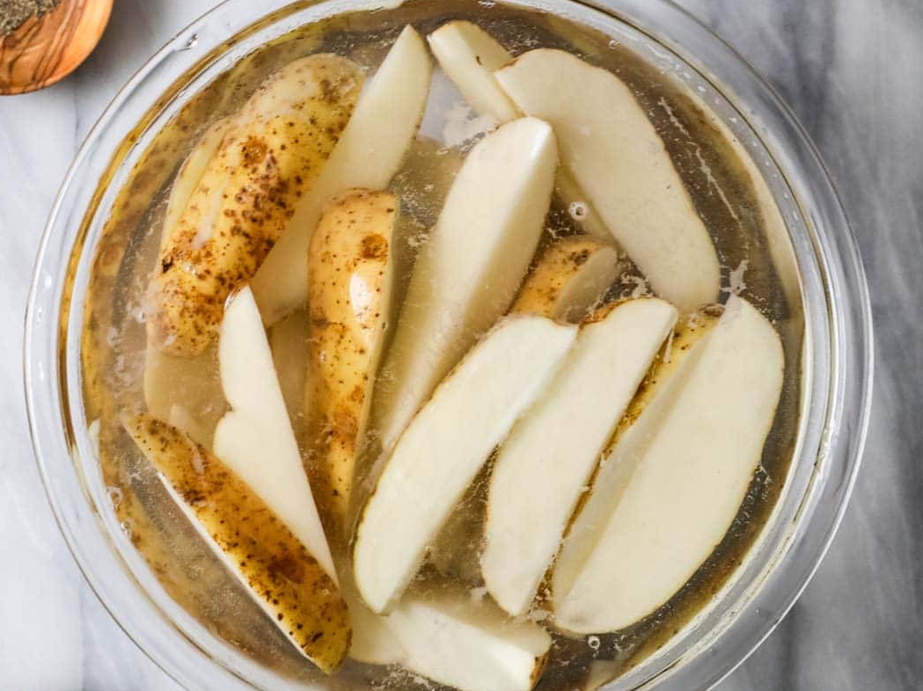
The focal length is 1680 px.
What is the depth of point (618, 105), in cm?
47.4
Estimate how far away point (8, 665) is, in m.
0.548
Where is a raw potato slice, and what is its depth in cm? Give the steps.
Location: (346, 337)
Edge pixels: (330, 517), (362, 191)
Size in the image = sqrt((362 - 330)^2 + (517 - 191)^2) = 328 px
Actual size: about 8.9 cm
Distance from the camera = focal length * actual size / size in the image = 1680 * 8.9 / 328 = 45.6 cm
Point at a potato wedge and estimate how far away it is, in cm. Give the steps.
Location: (467, 265)
Edge pixels: (382, 449), (537, 120)
Size in the image = sqrt((537 - 382)^2 + (449 - 120)^2) = 364 px
Actual size: about 9.9 cm
Distance from the camera = focal length * actual size / size in the image = 1680 * 9.9 / 364 = 45.7 cm
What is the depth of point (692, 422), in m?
0.466
